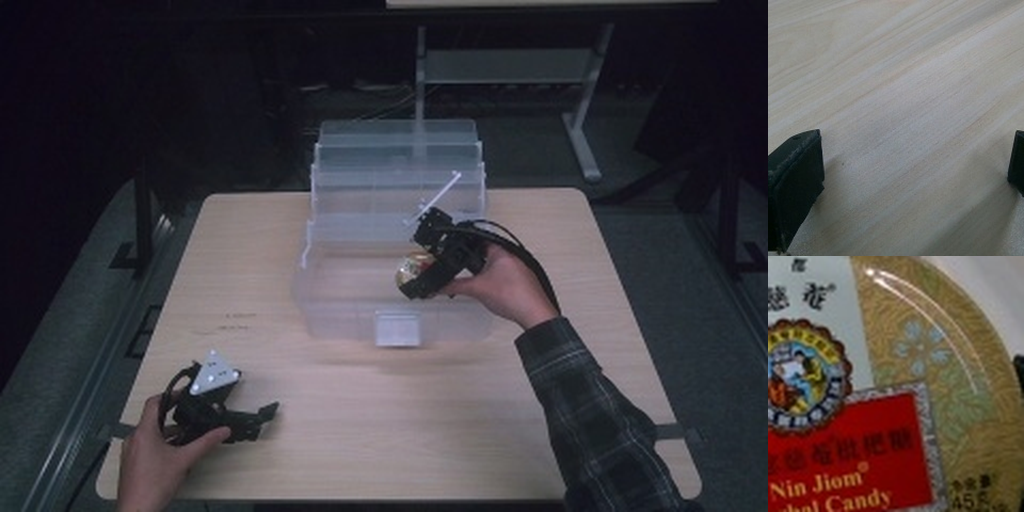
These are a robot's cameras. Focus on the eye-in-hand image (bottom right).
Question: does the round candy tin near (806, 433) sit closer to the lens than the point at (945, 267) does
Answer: yep

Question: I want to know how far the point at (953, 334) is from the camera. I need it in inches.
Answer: 3.3

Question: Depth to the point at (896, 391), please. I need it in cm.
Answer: 8.1

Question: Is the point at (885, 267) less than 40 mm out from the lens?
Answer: nope

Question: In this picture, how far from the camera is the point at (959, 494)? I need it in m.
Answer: 0.084

